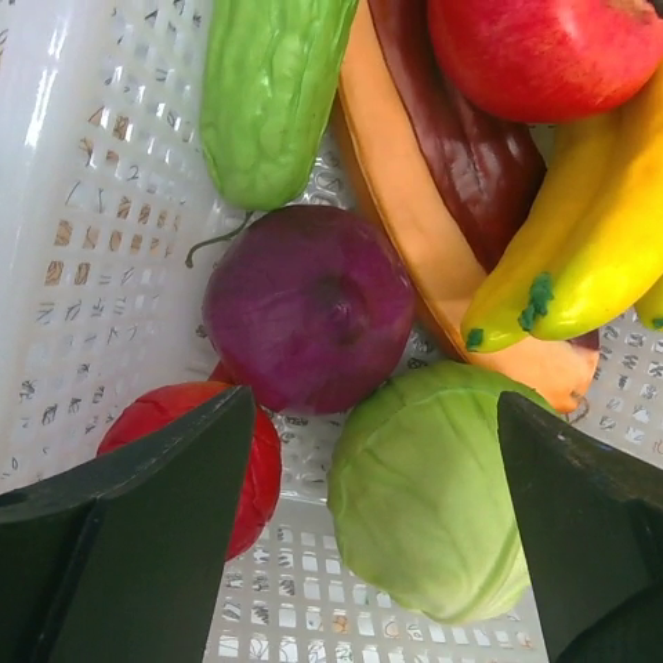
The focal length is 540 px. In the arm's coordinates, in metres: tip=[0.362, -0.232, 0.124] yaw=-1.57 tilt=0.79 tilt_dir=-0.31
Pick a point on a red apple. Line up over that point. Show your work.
Red apple: at (532, 61)
Spot straight below the gripper: (341, 374)
Gap right in the image: about 0.050 m
Gap up in the image: about 0.097 m
Image right, in the arm's axes = (cos(yaw), sin(yaw)) = (cos(-1.57), sin(-1.57)) = (0.001, -1.000)
Image up, in the arm's axes = (-sin(yaw), cos(yaw)) = (1.000, 0.001)
Move = gap right * image right + gap up * image up = 0.050 * (0.001, -1.000) + 0.097 * (1.000, 0.001) = (0.097, -0.050) m
New position = tip + move = (0.362, -0.232) + (0.097, -0.050) = (0.459, -0.282) m
Length of the move = sqrt(0.097^2 + (-0.050)^2) = 0.109 m
Lined up to begin with (within 0.02 m)? 0.109 >= 0.02, so no
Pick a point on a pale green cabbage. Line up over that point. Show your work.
Pale green cabbage: at (419, 491)
Spot straight below the gripper: (341, 374)
Gap right in the image: about 0.021 m
Gap up in the image: about -0.037 m
Image right, in the arm's axes = (cos(yaw), sin(yaw)) = (cos(-1.57), sin(-1.57)) = (0.001, -1.000)
Image up, in the arm's axes = (-sin(yaw), cos(yaw)) = (1.000, 0.001)
Move = gap right * image right + gap up * image up = 0.021 * (0.001, -1.000) + (-0.037) * (1.000, 0.001) = (-0.037, -0.021) m
New position = tip + move = (0.362, -0.232) + (-0.037, -0.021) = (0.325, -0.253) m
Length of the move = sqrt((-0.037)^2 + (-0.021)^2) = 0.043 m
Lined up to begin with (within 0.02 m)? 0.043 >= 0.02, so no
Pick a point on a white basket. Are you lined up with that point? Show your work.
White basket: at (75, 297)
Spot straight below the gripper: (341, 374)
Gap right in the image: about -0.078 m
Gap up in the image: about 0.028 m
Image right, in the arm's axes = (cos(yaw), sin(yaw)) = (cos(-1.57), sin(-1.57)) = (0.001, -1.000)
Image up, in the arm's axes = (-sin(yaw), cos(yaw)) = (1.000, 0.001)
Move = gap right * image right + gap up * image up = -0.078 * (0.001, -1.000) + 0.028 * (1.000, 0.001) = (0.028, 0.078) m
New position = tip + move = (0.362, -0.232) + (0.028, 0.078) = (0.390, -0.154) m
Length of the move = sqrt(0.028^2 + 0.078^2) = 0.083 m
Lined up (within 0.02 m)? 0.083 >= 0.02, so no
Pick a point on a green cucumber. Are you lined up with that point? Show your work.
Green cucumber: at (274, 55)
Spot straight below the gripper: (341, 374)
Gap right in the image: about -0.022 m
Gap up in the image: about 0.100 m
Image right, in the arm's axes = (cos(yaw), sin(yaw)) = (cos(-1.57), sin(-1.57)) = (0.001, -1.000)
Image up, in the arm's axes = (-sin(yaw), cos(yaw)) = (1.000, 0.001)
Move = gap right * image right + gap up * image up = -0.022 * (0.001, -1.000) + 0.100 * (1.000, 0.001) = (0.100, 0.022) m
New position = tip + move = (0.362, -0.232) + (0.100, 0.022) = (0.462, -0.210) m
Length of the move = sqrt(0.100^2 + 0.022^2) = 0.102 m
Lined up (within 0.02 m)? 0.102 >= 0.02, so no
